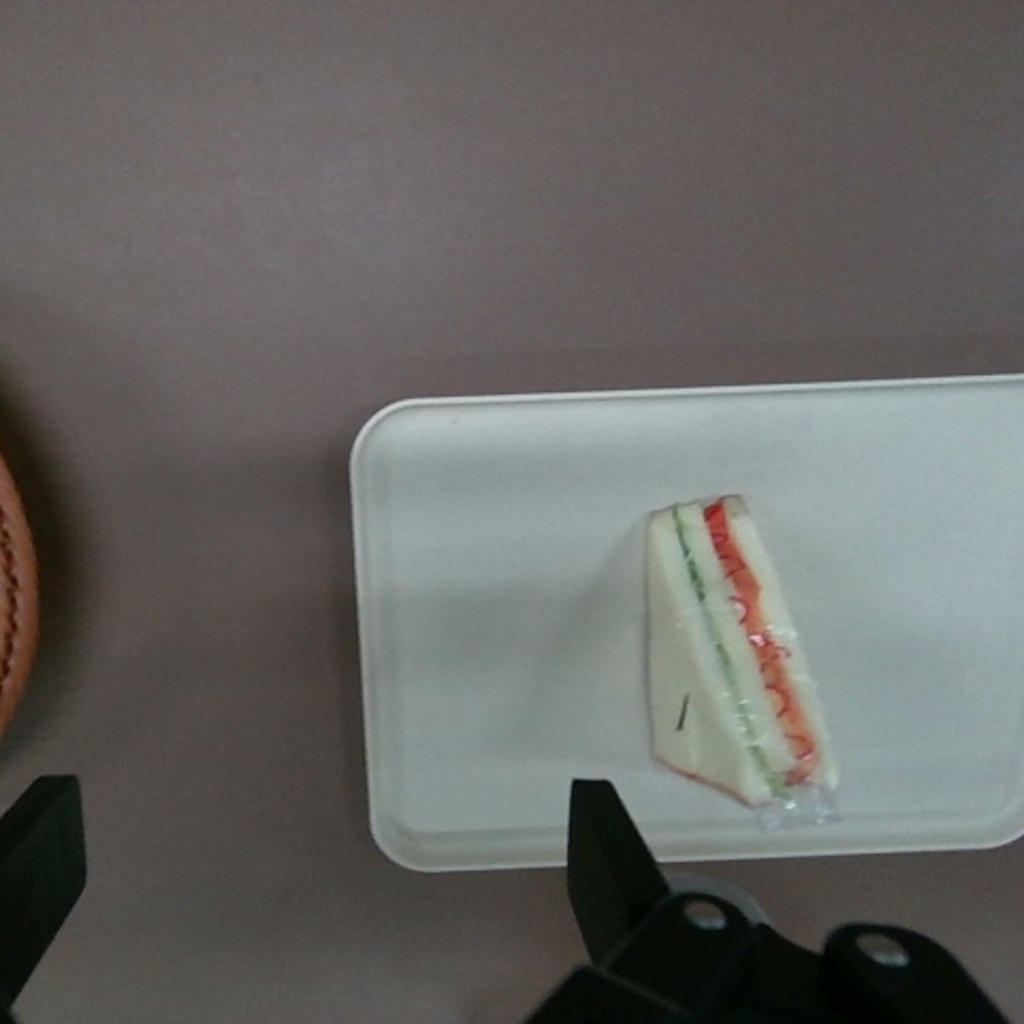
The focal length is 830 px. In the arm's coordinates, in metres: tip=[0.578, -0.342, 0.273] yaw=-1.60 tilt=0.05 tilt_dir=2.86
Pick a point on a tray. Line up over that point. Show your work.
Tray: at (907, 500)
Where the gripper would land: (373, 516)
Gap right in the image ≈ 0.274 m
Gap up in the image ≈ 0.005 m
Image right, in the arm's axes = (cos(yaw), sin(yaw)) = (cos(-1.60), sin(-1.60)) = (-0.029, -1.000)
Image up, in the arm's axes = (-sin(yaw), cos(yaw)) = (1.000, -0.029)
Move = gap right × image right + gap up × image up = 0.274 × (-0.029, -1.000) + 0.005 × (1.000, -0.029) = (-0.003, -0.274) m
Target = tip + move = (0.578, -0.342) + (-0.003, -0.274) = (0.575, -0.616) m
Distance to move = √((-0.003)² + (-0.274)²) = 0.274 m
Lined up before the move (within 0.02 m)? 0.274 ≥ 0.02, so no
